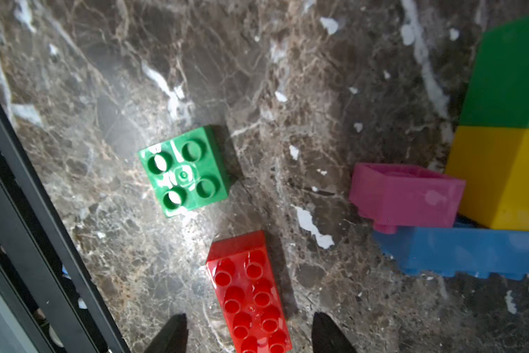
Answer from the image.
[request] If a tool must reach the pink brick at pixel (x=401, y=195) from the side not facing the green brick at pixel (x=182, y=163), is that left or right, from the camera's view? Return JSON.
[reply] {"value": "right"}
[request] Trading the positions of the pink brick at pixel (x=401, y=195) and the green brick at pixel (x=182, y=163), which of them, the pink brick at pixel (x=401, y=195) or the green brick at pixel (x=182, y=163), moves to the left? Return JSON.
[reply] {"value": "the pink brick"}
